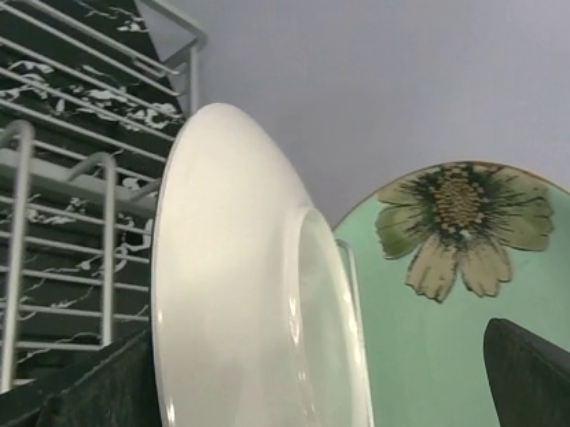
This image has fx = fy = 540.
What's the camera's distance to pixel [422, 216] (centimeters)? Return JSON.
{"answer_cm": 28.8}

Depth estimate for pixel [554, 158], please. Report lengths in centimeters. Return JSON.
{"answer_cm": 38.1}

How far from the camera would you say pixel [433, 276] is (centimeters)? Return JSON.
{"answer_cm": 27.9}

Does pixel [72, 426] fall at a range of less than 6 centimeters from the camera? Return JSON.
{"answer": false}

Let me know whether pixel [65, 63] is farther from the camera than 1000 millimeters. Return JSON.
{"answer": false}

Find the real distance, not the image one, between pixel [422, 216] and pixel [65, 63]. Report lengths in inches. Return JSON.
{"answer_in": 14.0}

